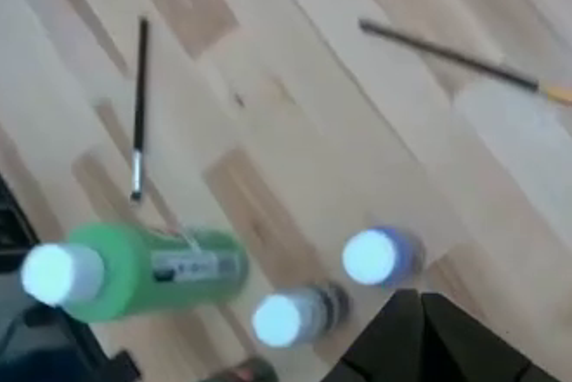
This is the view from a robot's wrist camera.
Between the green bottle located at (127, 270) and the thin dark-handled brush located at (559, 94), the greater distance from the camera belongs to the thin dark-handled brush.
In reality, the green bottle located at (127, 270) is 4.4 cm wide.
